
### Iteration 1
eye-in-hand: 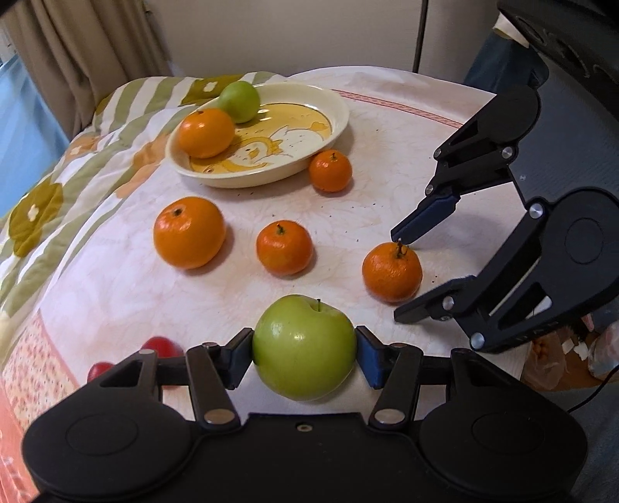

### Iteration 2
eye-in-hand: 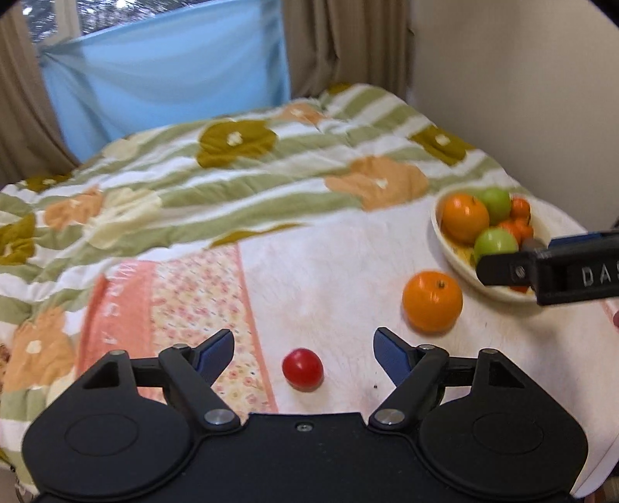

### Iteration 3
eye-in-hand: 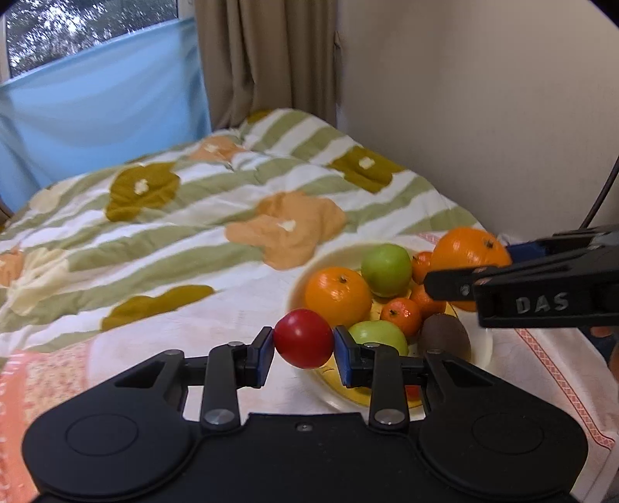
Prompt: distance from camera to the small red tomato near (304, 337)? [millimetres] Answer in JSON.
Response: {"answer_mm": 137}

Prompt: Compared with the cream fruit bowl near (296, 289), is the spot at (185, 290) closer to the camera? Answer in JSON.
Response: {"answer": false}

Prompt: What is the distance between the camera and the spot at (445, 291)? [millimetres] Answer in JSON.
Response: {"answer_mm": 138}

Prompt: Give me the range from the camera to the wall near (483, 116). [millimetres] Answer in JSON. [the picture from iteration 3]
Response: {"answer_mm": 674}

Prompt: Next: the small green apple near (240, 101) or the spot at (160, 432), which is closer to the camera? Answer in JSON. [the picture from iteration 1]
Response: {"answer": "spot at (160, 432)"}

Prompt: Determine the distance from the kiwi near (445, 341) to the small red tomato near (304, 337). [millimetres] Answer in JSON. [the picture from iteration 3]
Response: {"answer_mm": 143}

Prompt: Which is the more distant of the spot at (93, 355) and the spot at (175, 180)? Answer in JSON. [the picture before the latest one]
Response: {"answer": "spot at (175, 180)"}

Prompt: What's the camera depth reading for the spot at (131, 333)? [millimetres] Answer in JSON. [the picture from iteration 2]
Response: {"answer_mm": 252}

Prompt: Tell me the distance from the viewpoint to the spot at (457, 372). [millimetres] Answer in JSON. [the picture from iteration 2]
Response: {"answer_mm": 88}

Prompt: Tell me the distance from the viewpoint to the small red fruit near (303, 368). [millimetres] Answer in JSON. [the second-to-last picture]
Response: {"answer_mm": 213}

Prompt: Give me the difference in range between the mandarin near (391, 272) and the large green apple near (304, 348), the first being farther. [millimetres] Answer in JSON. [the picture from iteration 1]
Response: {"answer_mm": 47}

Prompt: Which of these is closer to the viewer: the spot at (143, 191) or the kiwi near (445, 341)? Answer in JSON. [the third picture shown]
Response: {"answer": "kiwi near (445, 341)"}

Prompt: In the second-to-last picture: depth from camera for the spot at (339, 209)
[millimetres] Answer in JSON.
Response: {"answer_mm": 640}

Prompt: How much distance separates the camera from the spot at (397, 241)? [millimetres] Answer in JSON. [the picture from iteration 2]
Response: {"answer_mm": 324}

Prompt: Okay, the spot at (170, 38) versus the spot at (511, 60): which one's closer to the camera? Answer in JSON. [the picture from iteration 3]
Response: {"answer": "spot at (511, 60)"}

